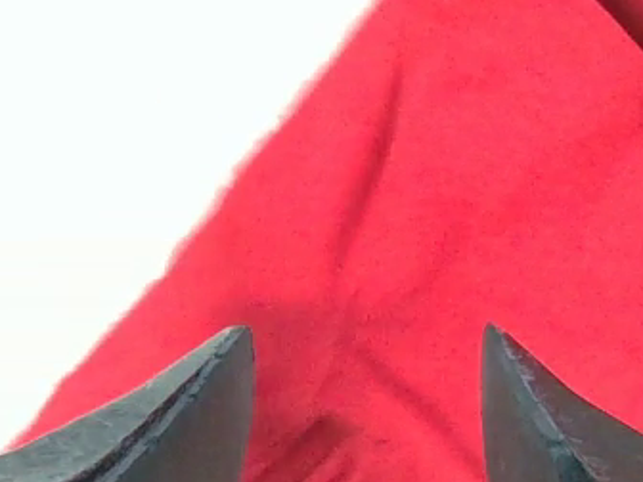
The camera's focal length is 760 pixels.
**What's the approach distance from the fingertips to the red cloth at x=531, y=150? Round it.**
0.15 m

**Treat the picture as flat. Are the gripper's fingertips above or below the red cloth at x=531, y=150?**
Below

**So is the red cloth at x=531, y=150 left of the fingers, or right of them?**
Right

